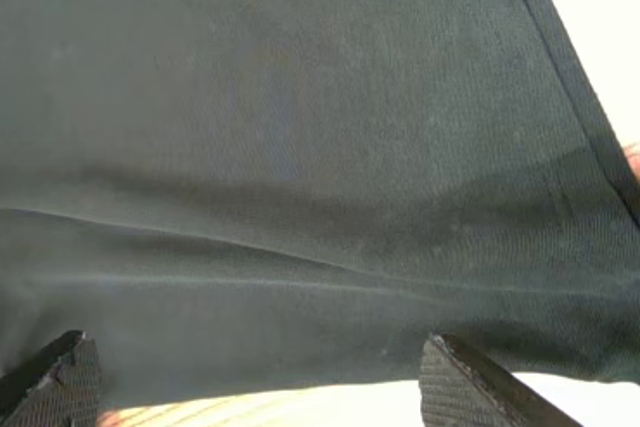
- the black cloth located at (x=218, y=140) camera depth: 28.7 centimeters.
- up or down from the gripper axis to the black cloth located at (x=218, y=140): Down.
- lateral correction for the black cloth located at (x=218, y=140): Left.
